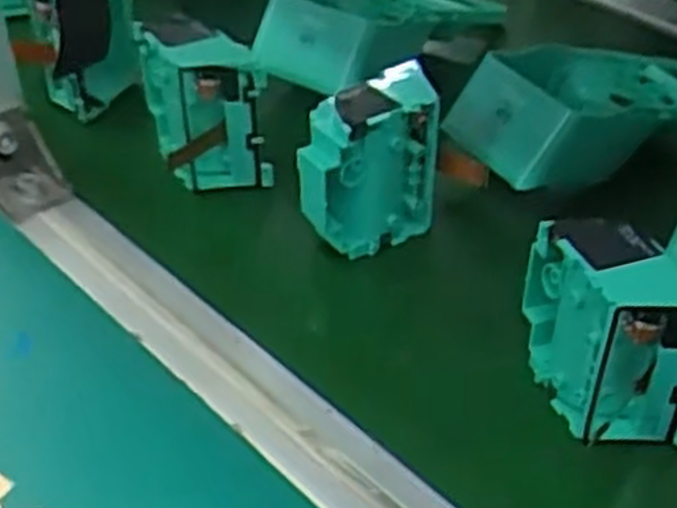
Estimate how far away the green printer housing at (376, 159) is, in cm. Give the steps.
Endpoints: (370, 78), (370, 256)
Real size ≈ 8.5 cm
Size in the image = 256 − 78 = 178 px
Focal length ≈ 960 px
Depth = focal length × real size / size in the image = 960 × 8.5 / 178 = 45.8 cm
